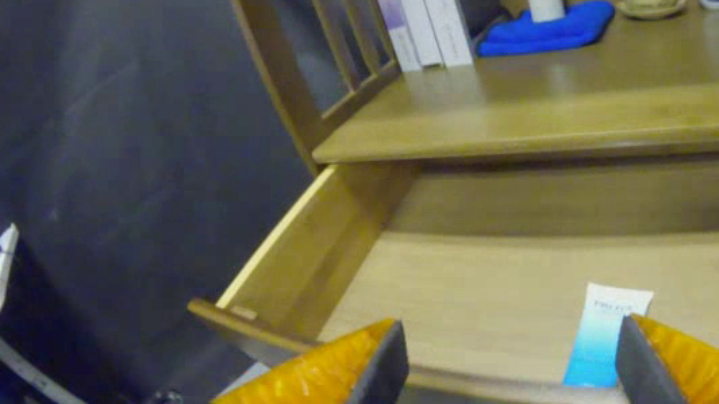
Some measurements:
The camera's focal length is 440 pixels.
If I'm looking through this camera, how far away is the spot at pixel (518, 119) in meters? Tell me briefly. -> Maybe 0.300 metres.
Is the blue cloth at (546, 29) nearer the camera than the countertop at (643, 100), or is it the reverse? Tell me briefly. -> The countertop is nearer the lens.
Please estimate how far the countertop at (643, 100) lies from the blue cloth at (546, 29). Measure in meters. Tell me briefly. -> approx 0.207 metres
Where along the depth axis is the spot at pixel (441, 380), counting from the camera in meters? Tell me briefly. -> The depth is 0.157 metres.
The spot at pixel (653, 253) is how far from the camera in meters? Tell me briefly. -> Looks like 0.271 metres.
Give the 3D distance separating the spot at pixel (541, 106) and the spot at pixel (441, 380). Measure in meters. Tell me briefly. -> I'd say 0.248 metres.
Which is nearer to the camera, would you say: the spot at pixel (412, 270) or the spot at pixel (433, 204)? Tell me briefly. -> I'd say the spot at pixel (412, 270).
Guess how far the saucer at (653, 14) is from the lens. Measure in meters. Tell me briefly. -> Around 0.362 metres.
